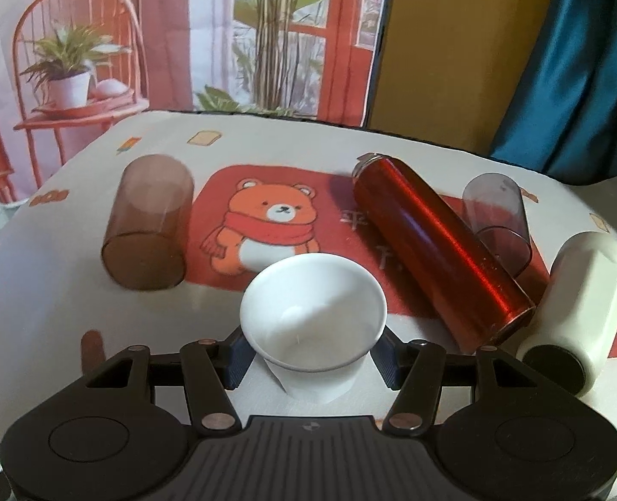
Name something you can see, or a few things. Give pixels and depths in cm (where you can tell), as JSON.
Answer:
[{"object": "red metal bottle", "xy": [437, 249], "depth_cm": 21.6}, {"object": "brown translucent cup", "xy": [149, 223], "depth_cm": 19.3}, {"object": "red bear mat", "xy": [275, 219], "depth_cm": 29.3}, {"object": "smoky clear cup", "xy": [497, 219]}, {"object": "white tumbler", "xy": [582, 300], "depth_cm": 15.9}, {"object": "small white porcelain cup", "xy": [314, 313], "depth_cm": 16.6}]

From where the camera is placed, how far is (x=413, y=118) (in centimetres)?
58.0

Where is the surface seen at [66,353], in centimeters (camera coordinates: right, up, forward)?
(-17.5, -7.4, 17.2)

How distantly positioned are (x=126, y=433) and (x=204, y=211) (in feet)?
0.862

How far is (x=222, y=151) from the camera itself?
1.239ft

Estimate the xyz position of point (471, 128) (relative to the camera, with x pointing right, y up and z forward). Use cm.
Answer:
(29.6, 22.4, 49.6)

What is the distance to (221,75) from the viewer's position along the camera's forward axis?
22.96 inches

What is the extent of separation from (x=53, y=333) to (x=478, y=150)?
653 millimetres

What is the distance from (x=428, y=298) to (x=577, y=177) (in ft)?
1.639

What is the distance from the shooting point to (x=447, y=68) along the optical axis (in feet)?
1.534

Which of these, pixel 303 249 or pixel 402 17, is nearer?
pixel 303 249

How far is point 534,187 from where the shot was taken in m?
0.410

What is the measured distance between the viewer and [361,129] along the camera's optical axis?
0.465 meters

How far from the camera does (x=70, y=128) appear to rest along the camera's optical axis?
59.9cm

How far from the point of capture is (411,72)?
526 mm

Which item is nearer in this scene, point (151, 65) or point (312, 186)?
point (312, 186)

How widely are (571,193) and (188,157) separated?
62.7cm

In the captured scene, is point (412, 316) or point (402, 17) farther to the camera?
point (402, 17)
